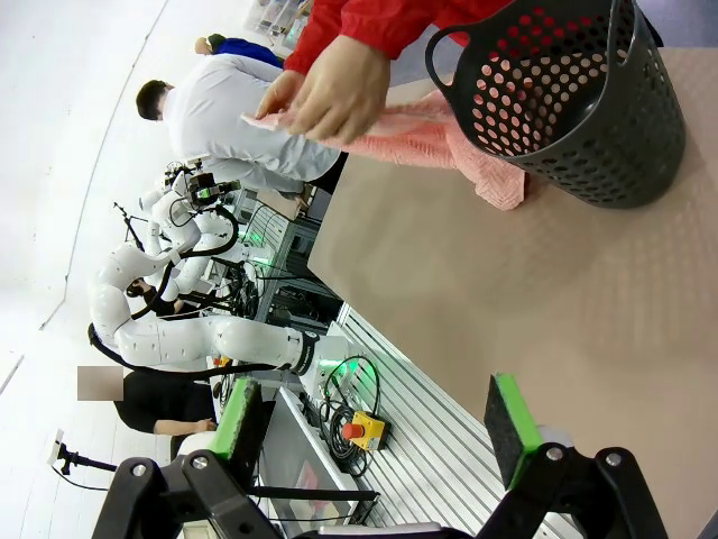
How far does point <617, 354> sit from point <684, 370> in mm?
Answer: 89
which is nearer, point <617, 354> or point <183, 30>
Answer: point <617, 354>
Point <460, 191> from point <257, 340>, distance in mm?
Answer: 636
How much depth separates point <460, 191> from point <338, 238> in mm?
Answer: 403
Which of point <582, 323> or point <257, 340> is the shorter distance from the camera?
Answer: point <582, 323>
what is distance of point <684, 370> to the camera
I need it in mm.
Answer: 318
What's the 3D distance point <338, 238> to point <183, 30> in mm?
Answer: 3472
